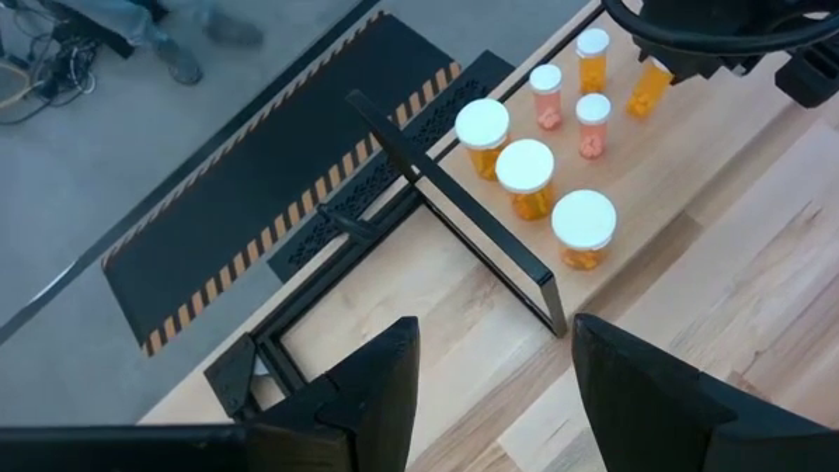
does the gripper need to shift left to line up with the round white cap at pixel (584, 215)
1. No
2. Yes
1
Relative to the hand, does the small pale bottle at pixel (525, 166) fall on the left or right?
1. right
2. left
1
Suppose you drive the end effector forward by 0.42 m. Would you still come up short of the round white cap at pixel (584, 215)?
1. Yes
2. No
2
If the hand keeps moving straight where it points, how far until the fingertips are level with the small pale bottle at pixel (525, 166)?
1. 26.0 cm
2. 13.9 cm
1
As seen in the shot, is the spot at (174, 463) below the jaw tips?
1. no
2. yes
2
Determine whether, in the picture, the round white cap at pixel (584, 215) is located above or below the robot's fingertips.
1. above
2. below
1
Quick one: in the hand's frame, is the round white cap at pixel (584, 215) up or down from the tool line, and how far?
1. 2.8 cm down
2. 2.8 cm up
1
